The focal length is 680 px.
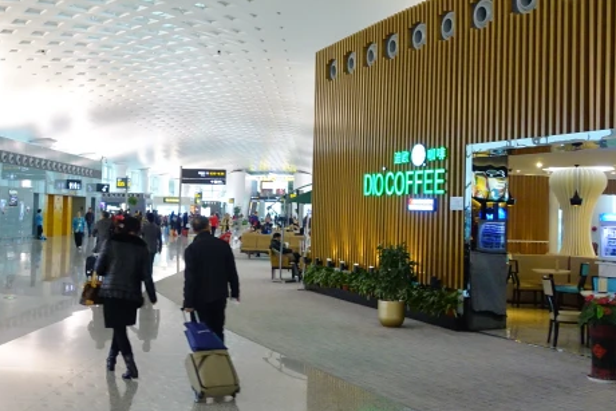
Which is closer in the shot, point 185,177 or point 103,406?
point 103,406

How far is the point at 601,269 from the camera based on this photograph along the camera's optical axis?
12796mm

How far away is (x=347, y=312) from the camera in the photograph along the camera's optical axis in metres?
11.6

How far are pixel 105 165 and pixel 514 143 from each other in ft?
136

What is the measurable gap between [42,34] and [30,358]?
18.5m

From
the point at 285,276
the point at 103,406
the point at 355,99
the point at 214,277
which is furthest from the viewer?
the point at 285,276

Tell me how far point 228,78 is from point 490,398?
25.0 meters

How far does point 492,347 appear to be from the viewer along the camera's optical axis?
29.3 ft

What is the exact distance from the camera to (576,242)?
49.9 ft

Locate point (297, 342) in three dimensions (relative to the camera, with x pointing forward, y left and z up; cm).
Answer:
(860, 14, -172)

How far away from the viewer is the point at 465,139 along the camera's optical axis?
10.5 metres

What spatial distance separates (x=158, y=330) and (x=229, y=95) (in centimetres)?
2588

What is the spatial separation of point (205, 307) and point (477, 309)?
5.19 metres

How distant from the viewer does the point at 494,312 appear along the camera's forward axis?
34.1 ft

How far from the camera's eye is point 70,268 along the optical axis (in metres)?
17.4

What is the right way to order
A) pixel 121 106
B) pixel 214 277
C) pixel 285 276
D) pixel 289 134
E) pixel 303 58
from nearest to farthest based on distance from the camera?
pixel 214 277 → pixel 285 276 → pixel 303 58 → pixel 121 106 → pixel 289 134

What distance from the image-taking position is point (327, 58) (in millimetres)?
15460

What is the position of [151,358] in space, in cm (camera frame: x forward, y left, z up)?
(707, 166, -162)

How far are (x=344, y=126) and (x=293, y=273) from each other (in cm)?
443

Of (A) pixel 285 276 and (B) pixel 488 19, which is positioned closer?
(B) pixel 488 19

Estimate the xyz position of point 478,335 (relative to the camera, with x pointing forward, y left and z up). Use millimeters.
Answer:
(9857, -2363, -1815)

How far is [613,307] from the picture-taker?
728cm
